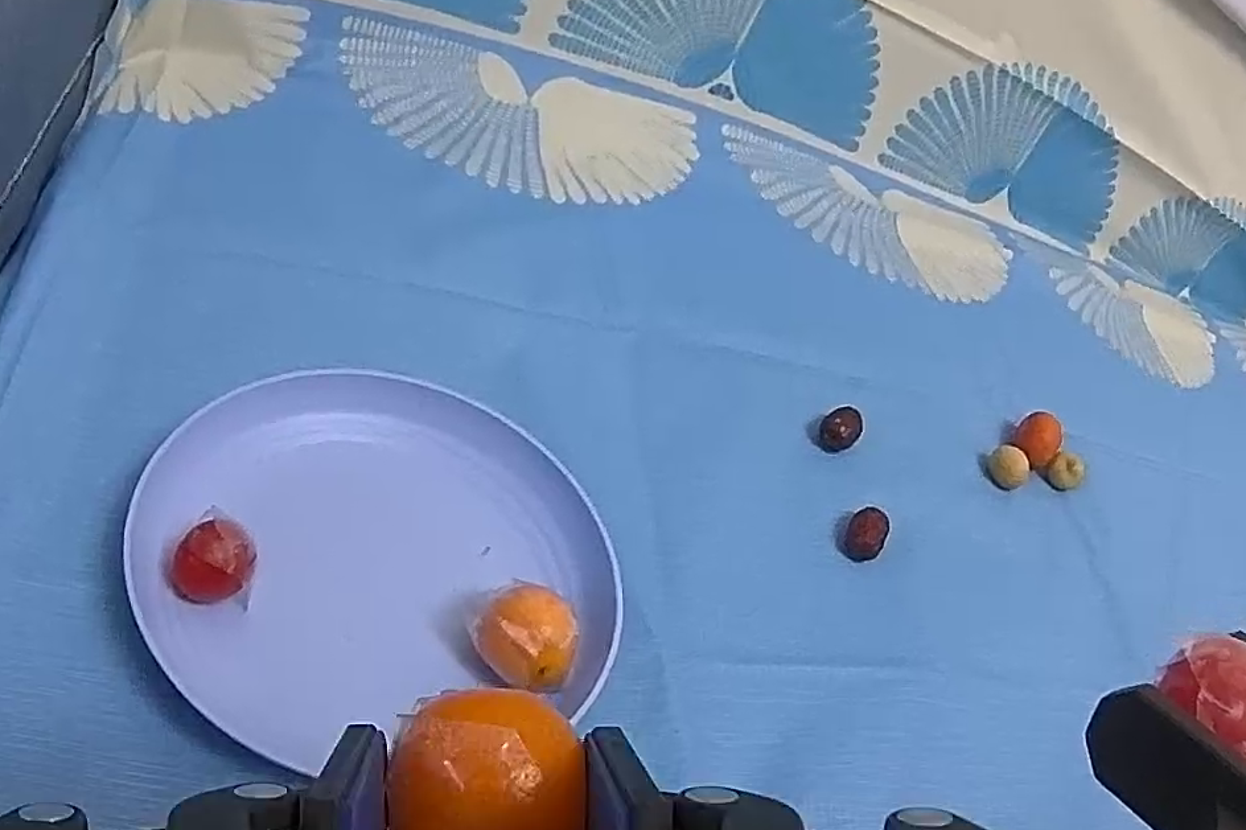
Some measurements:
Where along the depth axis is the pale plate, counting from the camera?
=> 42.8 centimetres
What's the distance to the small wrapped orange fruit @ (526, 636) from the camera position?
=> 36.9 centimetres
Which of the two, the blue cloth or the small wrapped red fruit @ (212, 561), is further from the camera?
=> the blue cloth
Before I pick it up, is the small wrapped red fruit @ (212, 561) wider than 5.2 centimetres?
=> nope
